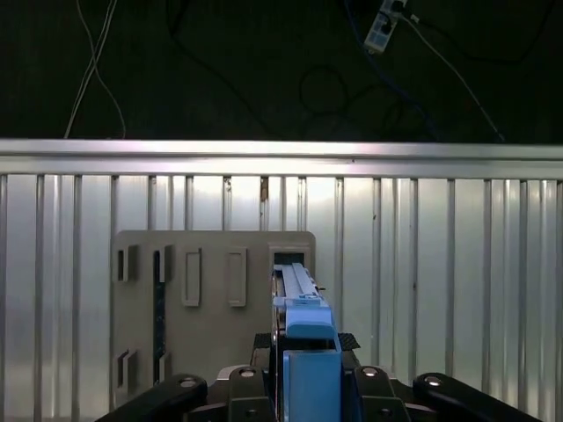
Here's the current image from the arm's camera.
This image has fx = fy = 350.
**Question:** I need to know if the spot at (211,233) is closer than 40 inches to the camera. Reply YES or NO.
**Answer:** YES

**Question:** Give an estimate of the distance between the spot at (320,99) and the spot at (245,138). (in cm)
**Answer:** ~29.1 centimeters

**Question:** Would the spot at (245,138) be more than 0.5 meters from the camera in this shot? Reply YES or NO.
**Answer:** YES

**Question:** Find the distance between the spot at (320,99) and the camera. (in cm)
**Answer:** ~120.7 centimeters

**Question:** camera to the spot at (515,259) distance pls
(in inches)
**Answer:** ~14.6 inches

